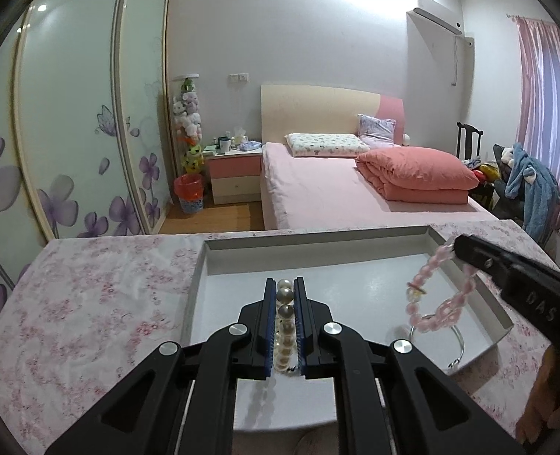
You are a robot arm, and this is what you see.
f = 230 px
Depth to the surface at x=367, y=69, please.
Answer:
1746 millimeters, roughly.
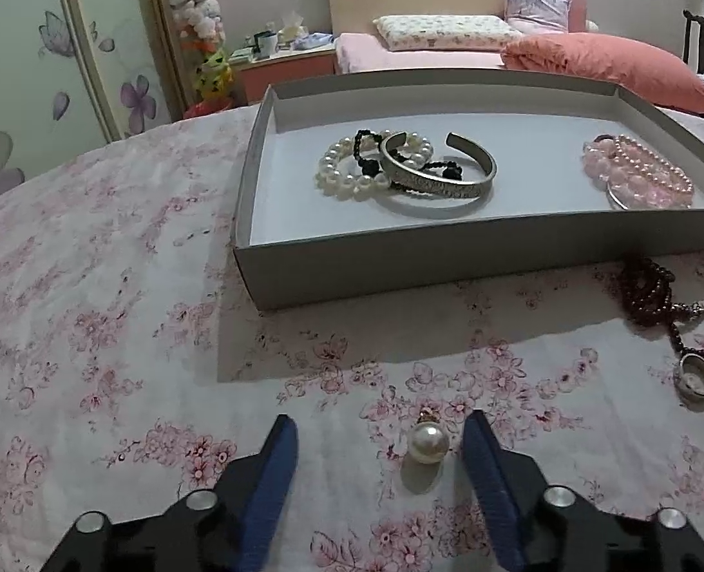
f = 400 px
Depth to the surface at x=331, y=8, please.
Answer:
1702 millimeters, roughly.
